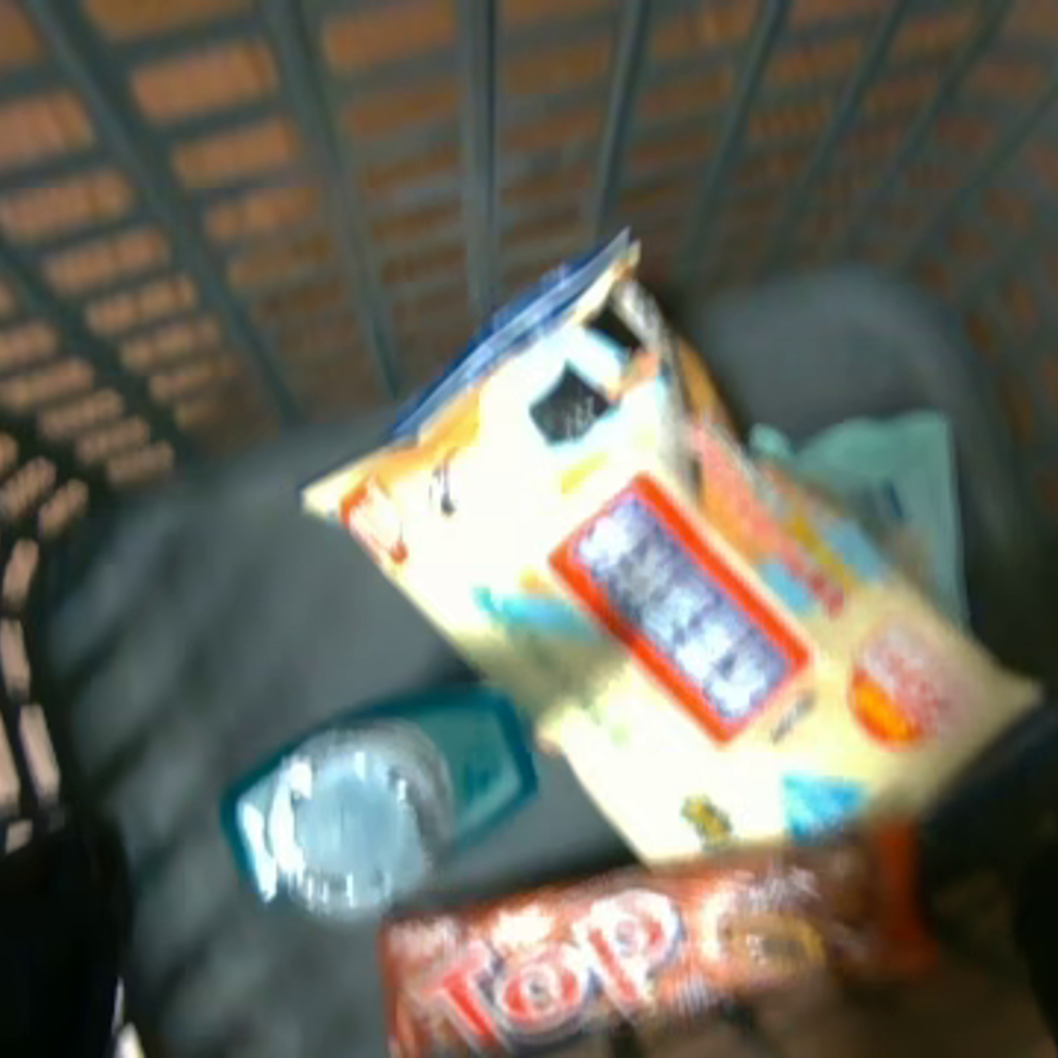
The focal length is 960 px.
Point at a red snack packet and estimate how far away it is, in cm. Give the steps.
Location: (636, 944)
Opposite edges: (390, 995), (915, 895)
Size in pixels = √((915 - 390)² + (995 - 895)²) = 534 px
Real size ≈ 17.0 cm
Distance from the camera = focal length · real size / size in pixels = 960 · 17.0 / 534 = 30.6 cm
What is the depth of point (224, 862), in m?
0.324
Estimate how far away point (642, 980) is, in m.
0.296
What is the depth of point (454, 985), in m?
0.306
